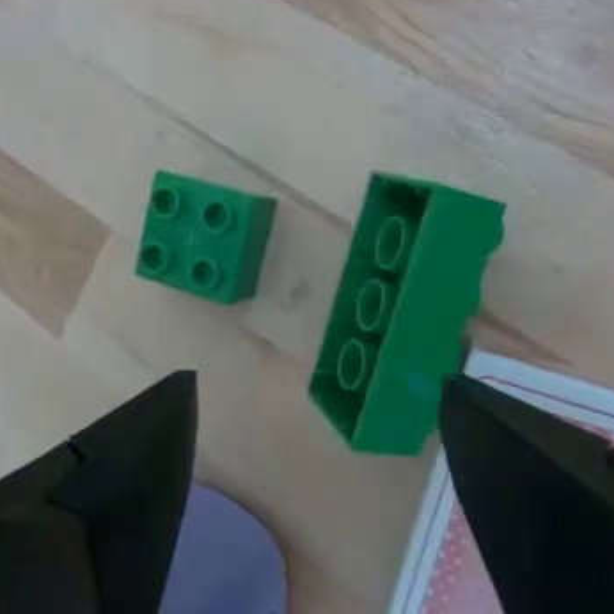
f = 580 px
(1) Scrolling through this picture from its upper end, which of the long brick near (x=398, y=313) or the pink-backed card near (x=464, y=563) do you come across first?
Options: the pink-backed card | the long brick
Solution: the long brick
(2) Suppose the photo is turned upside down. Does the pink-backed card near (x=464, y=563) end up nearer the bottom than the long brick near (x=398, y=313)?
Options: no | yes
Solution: no
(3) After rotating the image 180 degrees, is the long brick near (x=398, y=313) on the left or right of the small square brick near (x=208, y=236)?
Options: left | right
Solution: left
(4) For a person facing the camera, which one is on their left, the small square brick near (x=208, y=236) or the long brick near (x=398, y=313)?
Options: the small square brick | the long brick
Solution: the long brick
